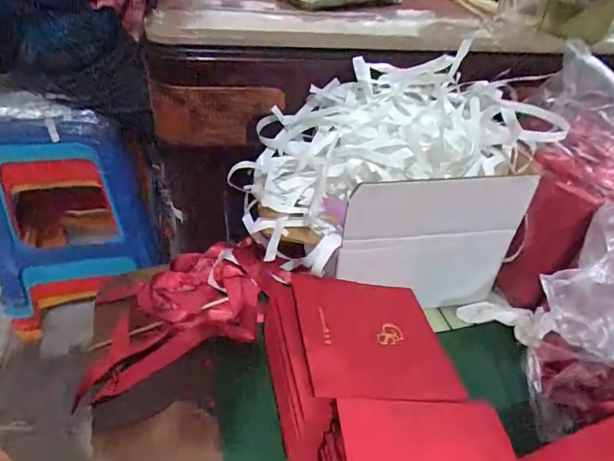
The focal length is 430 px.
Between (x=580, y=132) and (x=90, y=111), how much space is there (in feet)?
2.423

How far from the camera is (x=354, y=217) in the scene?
0.411 meters

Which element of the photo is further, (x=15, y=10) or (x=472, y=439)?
(x=15, y=10)

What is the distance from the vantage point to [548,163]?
46.8 centimetres

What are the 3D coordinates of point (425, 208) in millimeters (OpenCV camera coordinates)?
(112, -21, 407)

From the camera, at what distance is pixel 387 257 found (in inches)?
17.72

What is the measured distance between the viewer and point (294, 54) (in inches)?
18.45

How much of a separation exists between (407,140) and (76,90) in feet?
1.990

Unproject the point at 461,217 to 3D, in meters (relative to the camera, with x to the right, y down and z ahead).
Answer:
(0.153, -0.013, 0.425)

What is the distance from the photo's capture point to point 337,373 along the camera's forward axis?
35.2 centimetres

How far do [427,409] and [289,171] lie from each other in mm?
248

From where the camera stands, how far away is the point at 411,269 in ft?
1.538

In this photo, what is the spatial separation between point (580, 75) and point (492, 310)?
0.865 ft

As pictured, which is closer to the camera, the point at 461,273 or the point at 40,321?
the point at 461,273

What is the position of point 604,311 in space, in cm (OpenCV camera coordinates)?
(22.2, 6.0, 31.8)

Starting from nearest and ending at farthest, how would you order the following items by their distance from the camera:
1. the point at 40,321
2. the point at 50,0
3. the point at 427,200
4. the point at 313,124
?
the point at 427,200
the point at 313,124
the point at 50,0
the point at 40,321

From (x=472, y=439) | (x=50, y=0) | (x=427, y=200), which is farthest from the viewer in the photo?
(x=50, y=0)

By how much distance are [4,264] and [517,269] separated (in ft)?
3.319

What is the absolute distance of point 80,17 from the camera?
2.170 ft

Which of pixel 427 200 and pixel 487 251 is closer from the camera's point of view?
pixel 427 200

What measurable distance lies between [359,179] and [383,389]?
17.9cm

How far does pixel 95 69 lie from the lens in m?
0.693

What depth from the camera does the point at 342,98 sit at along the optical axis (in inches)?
17.72
